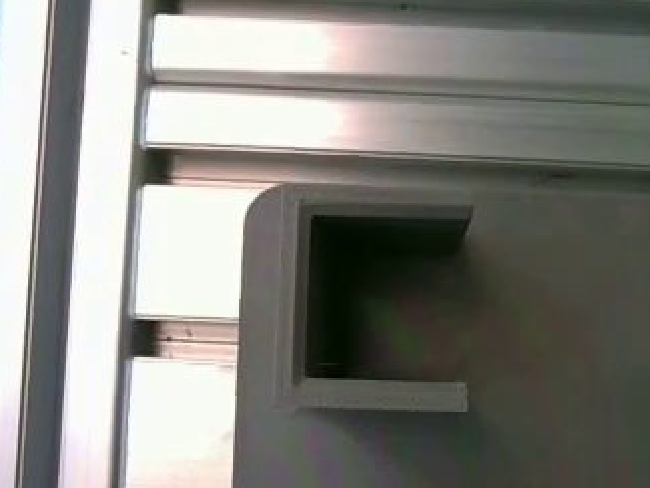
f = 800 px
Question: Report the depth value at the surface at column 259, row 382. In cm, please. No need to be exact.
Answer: The depth is 17 cm.

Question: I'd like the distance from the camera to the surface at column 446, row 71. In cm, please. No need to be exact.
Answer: Estimated at 19 cm.

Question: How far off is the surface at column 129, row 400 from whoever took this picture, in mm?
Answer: About 183 mm from the camera.

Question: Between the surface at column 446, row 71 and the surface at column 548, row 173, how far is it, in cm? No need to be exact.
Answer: Estimated: 3 cm.

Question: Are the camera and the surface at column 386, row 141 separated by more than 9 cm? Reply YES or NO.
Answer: YES

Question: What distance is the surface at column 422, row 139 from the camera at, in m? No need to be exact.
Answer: Approximately 0.19 m.

